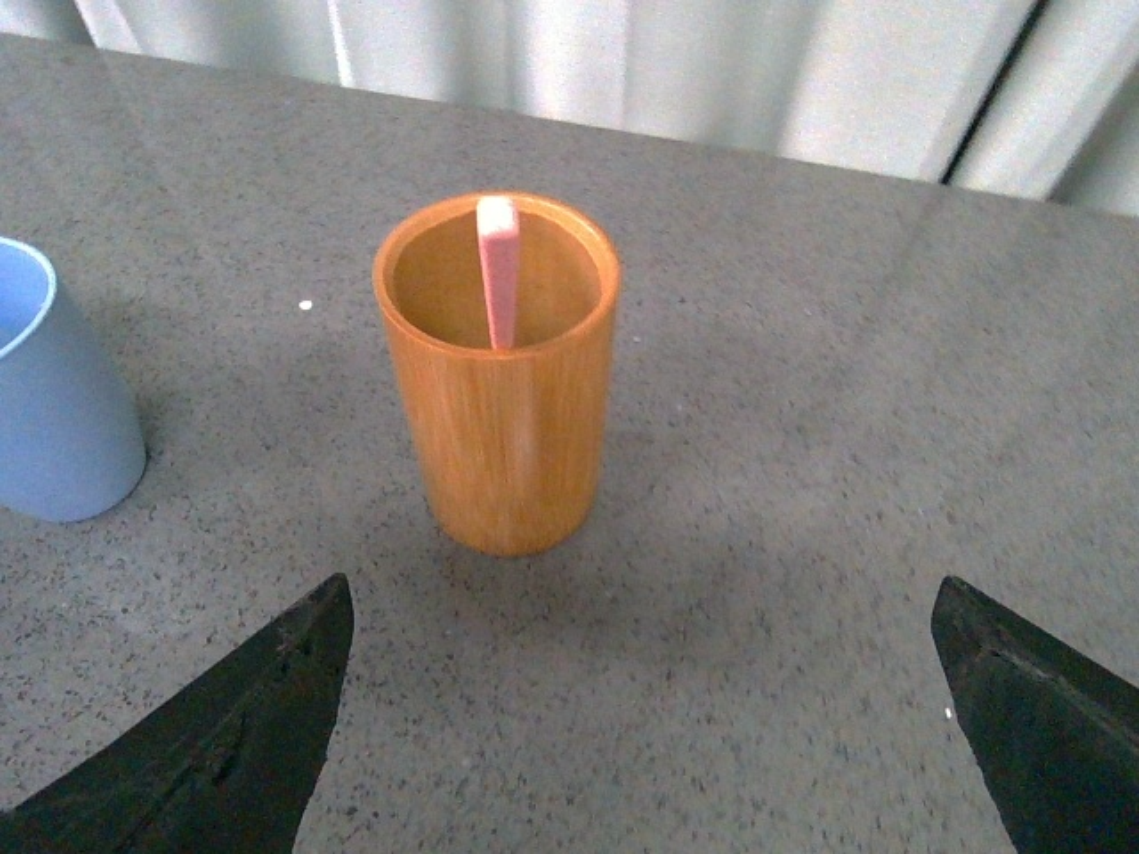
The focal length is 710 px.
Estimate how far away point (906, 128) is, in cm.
47.2
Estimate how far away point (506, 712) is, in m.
0.26
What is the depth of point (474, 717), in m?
0.26
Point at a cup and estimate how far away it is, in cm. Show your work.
Location: (508, 422)
Edges: (402, 397), (610, 347)
Size in the image = √((610 - 402)² + (397 - 347)²) = 214 px
Real size ≈ 7.2 cm
Distance from the camera = focal length × real size / size in the image = 710 × 7.2 / 214 = 23.9 cm
